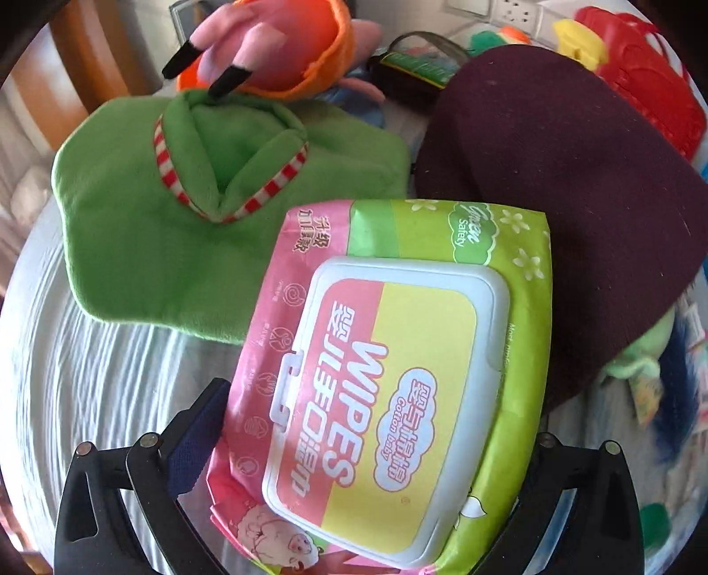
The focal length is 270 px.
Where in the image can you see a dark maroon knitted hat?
(575, 186)

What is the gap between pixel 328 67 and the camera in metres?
0.127

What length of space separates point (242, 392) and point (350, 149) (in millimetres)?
136

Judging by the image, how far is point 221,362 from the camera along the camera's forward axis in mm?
114

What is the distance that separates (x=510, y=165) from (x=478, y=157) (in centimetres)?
2.2

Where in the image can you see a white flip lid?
[390, 389]

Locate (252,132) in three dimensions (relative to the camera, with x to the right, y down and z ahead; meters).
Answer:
(-0.050, -0.087, 0.114)

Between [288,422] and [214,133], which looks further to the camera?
[214,133]

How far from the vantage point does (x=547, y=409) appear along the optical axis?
0.320 ft

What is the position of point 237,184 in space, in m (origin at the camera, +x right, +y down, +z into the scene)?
(-0.054, -0.057, 0.116)

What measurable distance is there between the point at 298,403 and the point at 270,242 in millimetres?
76

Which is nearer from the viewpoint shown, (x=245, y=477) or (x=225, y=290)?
(x=245, y=477)

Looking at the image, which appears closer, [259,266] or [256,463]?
[256,463]

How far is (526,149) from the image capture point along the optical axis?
0.098 m

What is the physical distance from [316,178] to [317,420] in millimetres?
114

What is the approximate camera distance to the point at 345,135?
143 mm

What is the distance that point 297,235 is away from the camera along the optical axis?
9.8 cm

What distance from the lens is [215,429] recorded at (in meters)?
0.085

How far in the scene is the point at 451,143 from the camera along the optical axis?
136 mm
